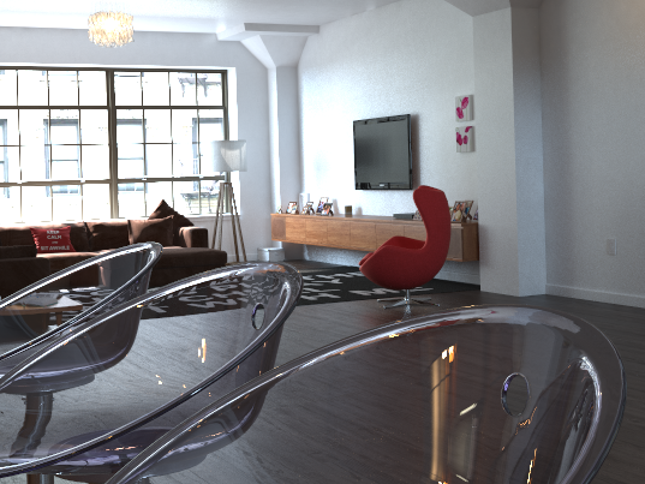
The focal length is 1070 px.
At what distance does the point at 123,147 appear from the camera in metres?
13.7

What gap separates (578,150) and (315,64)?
17.3ft

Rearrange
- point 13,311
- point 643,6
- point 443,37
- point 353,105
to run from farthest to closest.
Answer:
1. point 353,105
2. point 443,37
3. point 643,6
4. point 13,311

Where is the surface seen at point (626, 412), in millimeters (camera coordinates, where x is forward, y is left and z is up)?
(4910, -1397, -782)

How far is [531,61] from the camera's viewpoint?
930cm

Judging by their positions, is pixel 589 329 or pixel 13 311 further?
pixel 13 311

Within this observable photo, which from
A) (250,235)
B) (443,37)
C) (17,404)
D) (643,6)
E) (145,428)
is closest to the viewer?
(145,428)

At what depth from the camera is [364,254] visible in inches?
495

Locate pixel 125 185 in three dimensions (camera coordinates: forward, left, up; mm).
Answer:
(13766, 2532, 731)

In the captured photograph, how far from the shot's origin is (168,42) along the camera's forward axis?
13530 millimetres

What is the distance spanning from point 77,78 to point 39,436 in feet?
40.8

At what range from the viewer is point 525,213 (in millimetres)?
9343

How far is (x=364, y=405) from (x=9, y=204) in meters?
12.7

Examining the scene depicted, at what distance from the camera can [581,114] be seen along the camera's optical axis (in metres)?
8.88

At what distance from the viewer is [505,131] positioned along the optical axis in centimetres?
938

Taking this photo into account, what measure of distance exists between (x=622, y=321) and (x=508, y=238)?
1908 mm

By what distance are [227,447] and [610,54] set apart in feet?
26.2

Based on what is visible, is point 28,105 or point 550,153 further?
point 28,105

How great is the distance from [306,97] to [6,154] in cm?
380

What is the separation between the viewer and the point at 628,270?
27.9 feet

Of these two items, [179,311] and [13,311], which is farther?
[13,311]

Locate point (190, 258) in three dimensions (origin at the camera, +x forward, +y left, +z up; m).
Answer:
(11.30, 1.39, -0.17)

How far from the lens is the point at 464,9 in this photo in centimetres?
970
